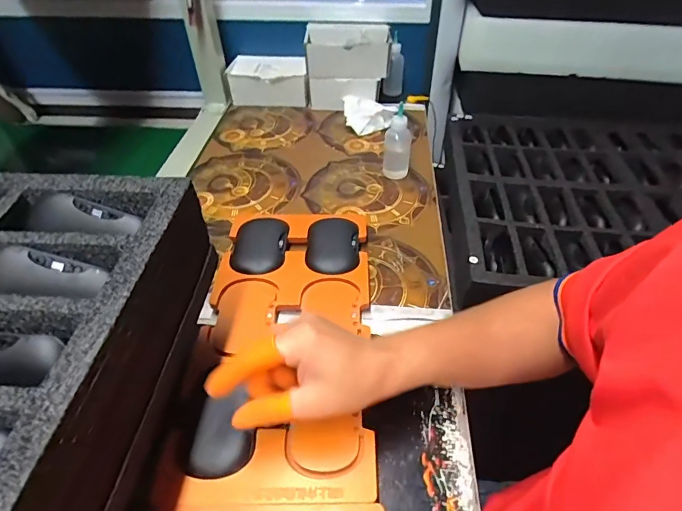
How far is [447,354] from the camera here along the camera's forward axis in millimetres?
311

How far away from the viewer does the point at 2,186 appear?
29.2 centimetres

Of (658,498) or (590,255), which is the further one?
(590,255)

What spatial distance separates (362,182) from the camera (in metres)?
0.565

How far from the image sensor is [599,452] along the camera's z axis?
20.3cm

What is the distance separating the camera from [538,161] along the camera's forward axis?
67.2 cm

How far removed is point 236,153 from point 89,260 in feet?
1.332

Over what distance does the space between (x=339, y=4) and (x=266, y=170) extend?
0.389 meters

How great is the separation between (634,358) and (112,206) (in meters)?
0.329

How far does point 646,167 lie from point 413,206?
0.428 metres

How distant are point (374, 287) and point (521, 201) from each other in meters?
0.292

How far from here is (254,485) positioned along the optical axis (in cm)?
28.6

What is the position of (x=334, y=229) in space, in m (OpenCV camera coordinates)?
(-0.007, -0.030, 0.475)

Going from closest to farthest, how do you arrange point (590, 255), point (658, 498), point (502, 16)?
1. point (658, 498)
2. point (590, 255)
3. point (502, 16)

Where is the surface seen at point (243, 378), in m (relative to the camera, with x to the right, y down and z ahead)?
(-0.066, 0.084, 0.284)

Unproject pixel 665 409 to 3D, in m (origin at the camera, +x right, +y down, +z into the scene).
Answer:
(0.146, 0.069, 0.179)

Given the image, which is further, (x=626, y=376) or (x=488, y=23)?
(x=488, y=23)

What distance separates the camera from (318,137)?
2.157 feet

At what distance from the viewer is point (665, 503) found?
0.164m

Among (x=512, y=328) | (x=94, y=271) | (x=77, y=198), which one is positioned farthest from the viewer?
(x=512, y=328)

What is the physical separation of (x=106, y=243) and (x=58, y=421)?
11.1 cm

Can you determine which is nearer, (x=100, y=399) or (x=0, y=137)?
(x=100, y=399)

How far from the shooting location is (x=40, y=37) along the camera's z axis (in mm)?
791
